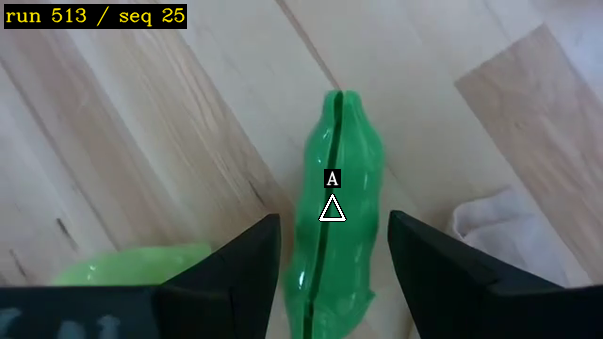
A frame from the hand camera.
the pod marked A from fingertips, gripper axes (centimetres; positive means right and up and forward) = (0, 1, 0)
